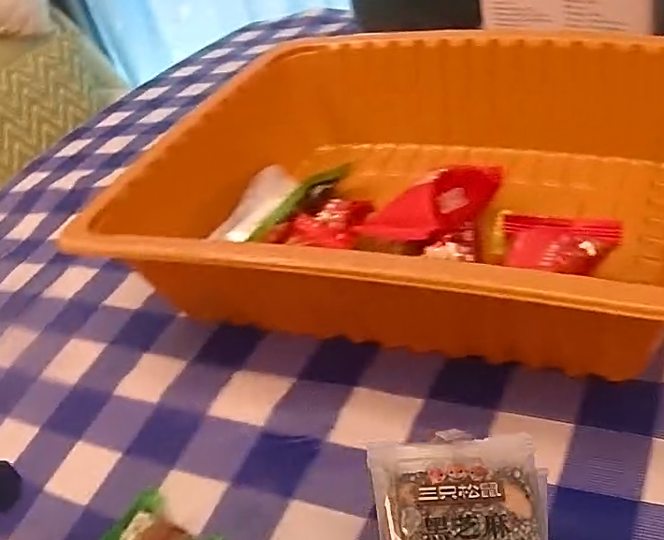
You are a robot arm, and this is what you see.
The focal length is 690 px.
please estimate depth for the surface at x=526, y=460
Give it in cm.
14.3 cm

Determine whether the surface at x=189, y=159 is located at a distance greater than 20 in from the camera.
no

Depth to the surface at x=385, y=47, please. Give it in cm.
39.4 cm

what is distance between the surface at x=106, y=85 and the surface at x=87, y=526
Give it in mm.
1284 mm

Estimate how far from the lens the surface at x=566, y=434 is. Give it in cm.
22.5 cm

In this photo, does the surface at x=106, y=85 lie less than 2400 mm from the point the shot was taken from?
yes

